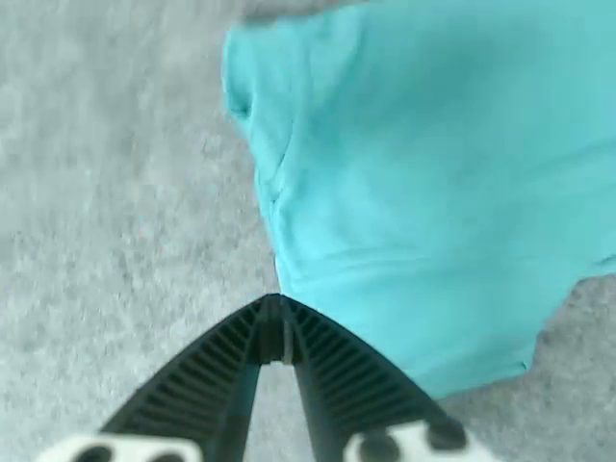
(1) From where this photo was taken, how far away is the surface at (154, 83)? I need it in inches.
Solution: 8.2 inches.
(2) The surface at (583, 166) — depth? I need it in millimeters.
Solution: 212 millimeters.
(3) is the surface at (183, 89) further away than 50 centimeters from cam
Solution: No.
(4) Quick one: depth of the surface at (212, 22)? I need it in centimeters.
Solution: 20.4 centimeters.
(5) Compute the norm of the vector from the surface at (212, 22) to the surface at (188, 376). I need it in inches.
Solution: 6.7 inches.
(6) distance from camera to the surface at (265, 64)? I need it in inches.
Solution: 8.1 inches.
